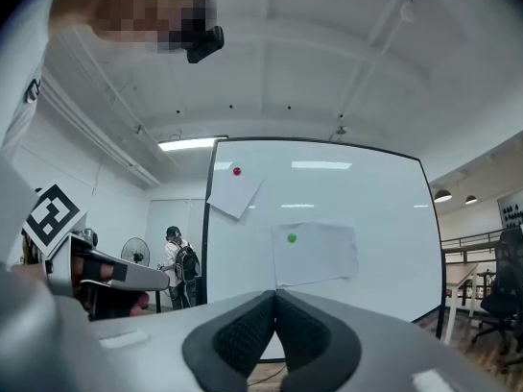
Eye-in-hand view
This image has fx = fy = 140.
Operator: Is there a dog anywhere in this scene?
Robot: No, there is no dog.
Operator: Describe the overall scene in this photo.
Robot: A fisheye view shows a bright room with white walls and ceiling, dominated by a large whiteboard with two sheets of paper on it. A person with a backpack stands to the left near a fan, with another gripper-like device in the left foreground. On the right are a dark office chair, a table and a railing.
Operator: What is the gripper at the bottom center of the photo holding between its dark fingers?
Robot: Nothing
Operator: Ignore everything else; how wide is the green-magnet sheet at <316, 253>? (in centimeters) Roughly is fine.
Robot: 21 centimetres
